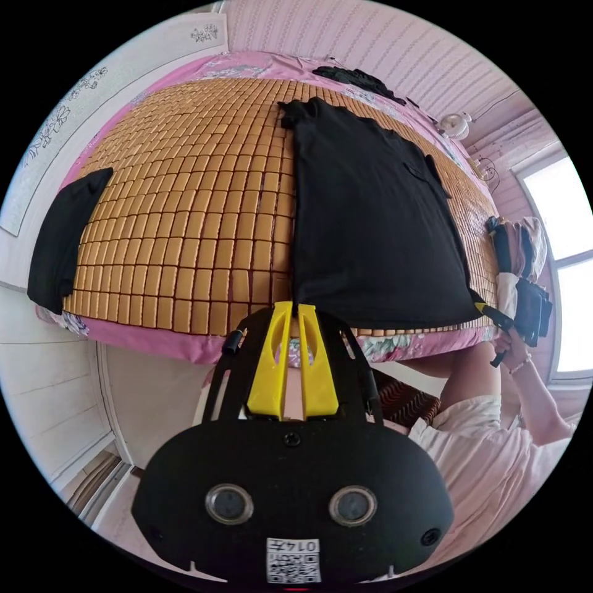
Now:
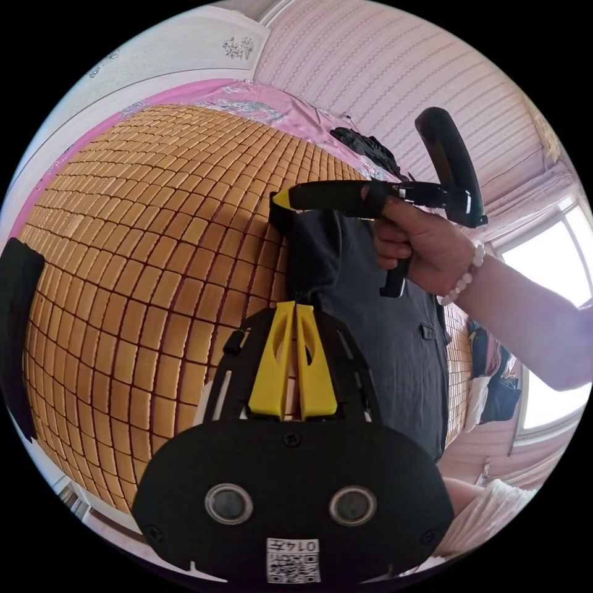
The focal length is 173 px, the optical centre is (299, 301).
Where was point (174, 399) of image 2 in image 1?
[211, 190]
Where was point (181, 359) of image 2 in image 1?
[217, 172]
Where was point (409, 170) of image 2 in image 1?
[408, 96]
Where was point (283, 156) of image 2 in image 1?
[271, 91]
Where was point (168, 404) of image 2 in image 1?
[207, 193]
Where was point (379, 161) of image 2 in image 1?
[367, 87]
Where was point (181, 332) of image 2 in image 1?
[218, 162]
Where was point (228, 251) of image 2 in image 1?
[242, 133]
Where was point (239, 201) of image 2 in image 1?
[245, 114]
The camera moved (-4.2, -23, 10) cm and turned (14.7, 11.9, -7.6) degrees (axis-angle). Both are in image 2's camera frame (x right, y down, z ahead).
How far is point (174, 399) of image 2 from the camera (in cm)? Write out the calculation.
Same point in image 1: (211, 190)
Lens distortion: too large to triangulate
Depth by eye ≈ 12.6 cm
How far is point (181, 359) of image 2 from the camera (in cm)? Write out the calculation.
Same point in image 1: (217, 172)
Lens distortion: too large to triangulate
Depth by eye ≈ 14.1 cm
